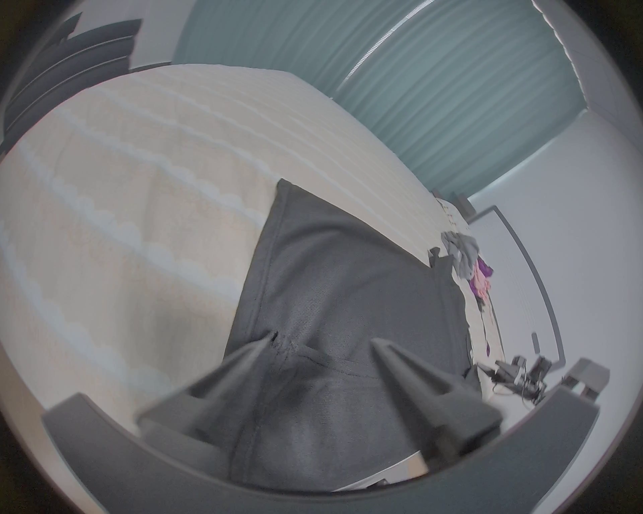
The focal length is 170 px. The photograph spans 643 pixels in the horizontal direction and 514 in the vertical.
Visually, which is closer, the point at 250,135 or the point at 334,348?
the point at 334,348

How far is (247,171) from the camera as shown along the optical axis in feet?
0.595

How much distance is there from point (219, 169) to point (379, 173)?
19.13 inches

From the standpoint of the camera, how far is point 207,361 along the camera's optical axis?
0.296 feet

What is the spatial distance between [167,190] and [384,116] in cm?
163.6

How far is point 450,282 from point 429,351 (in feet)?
0.968

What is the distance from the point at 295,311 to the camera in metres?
0.141

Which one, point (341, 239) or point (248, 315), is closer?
point (248, 315)

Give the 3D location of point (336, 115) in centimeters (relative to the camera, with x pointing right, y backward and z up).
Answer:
(6.7, -63.1, 62.0)

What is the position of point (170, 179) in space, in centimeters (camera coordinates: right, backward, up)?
(-13.7, -12.0, 7.1)

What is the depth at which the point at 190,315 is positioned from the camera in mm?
97

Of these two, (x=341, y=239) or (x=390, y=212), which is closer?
(x=341, y=239)

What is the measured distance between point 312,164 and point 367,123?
1.396 m

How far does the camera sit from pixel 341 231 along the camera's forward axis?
0.726ft

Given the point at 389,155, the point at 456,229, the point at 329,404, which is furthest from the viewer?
the point at 456,229

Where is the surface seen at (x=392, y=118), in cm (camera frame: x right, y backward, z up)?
(59.0, -113.7, 114.3)

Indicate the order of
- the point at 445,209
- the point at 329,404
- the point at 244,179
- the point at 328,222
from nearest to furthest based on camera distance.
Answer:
the point at 329,404 < the point at 244,179 < the point at 328,222 < the point at 445,209

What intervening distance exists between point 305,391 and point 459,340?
426 millimetres

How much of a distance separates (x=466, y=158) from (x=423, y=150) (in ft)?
1.534

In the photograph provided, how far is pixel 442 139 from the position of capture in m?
1.161

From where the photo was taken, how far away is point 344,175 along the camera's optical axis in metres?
0.328

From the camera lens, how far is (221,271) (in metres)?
0.123

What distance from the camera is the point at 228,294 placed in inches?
4.68
